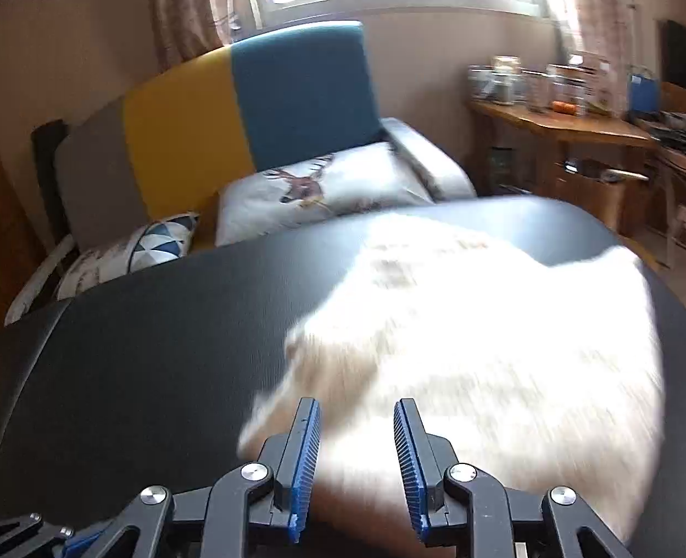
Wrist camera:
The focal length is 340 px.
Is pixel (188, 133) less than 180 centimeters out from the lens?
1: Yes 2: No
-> 1
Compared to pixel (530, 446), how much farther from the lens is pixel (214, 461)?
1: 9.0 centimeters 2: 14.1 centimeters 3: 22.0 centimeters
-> 1
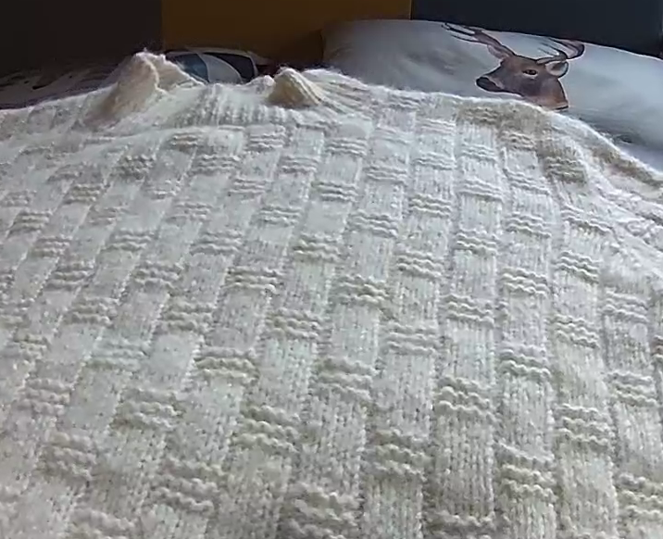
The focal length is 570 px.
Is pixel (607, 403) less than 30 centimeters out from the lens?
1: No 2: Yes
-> 2
